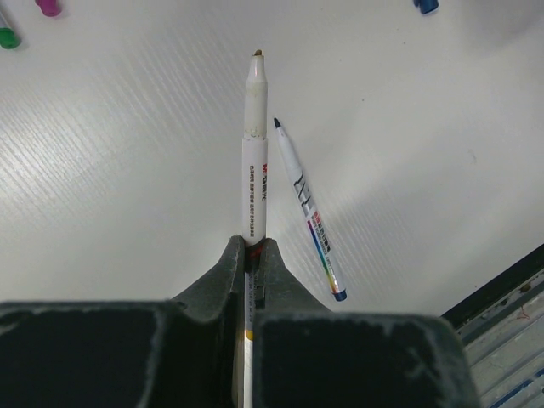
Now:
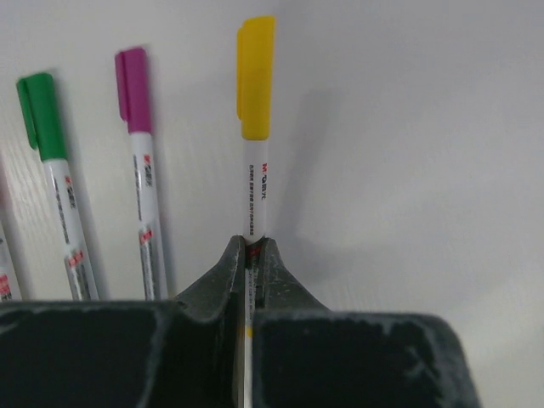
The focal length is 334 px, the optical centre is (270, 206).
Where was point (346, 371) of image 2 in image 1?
on the gripper
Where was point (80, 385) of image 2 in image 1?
on the gripper
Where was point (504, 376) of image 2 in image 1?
out of view
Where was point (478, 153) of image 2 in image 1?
out of view
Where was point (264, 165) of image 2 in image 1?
moved
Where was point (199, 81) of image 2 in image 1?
out of view
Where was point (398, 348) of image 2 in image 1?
on the gripper
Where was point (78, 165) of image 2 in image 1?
out of view
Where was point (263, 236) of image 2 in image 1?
on the gripper
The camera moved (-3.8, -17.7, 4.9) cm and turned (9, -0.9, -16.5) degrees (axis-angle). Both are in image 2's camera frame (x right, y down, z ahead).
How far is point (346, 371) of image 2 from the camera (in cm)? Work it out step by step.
Match in image 1: it moves with the camera, so can't triangulate
Depth ≈ 3.0 cm
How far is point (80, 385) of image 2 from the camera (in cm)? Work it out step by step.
Match in image 1: it moves with the camera, so can't triangulate
Depth ≈ 3.0 cm
